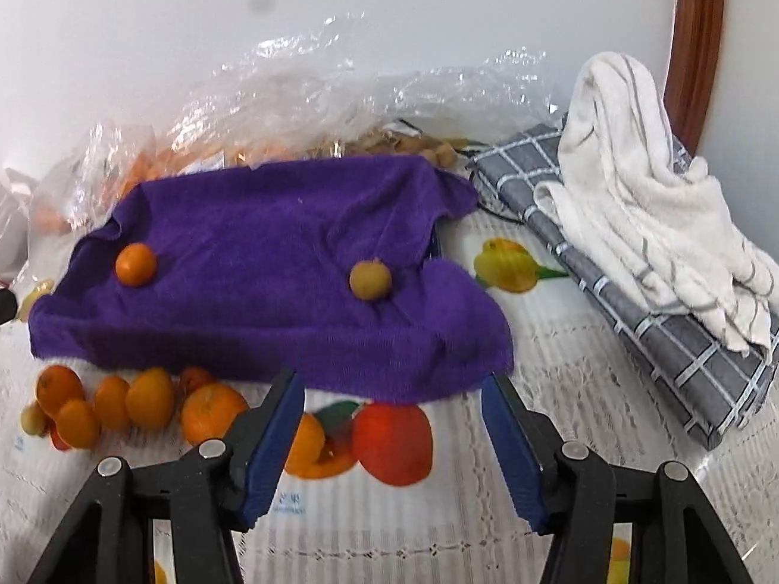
Looking at this image, is the mandarin seen at (135, 265) placed to the right or the left of the smaller fruit seen at (371, 280)? -> left
Is the smaller fruit seen at (371, 280) small enough across to fit between gripper fingers set to 1.3 cm? Return a boolean. -> false
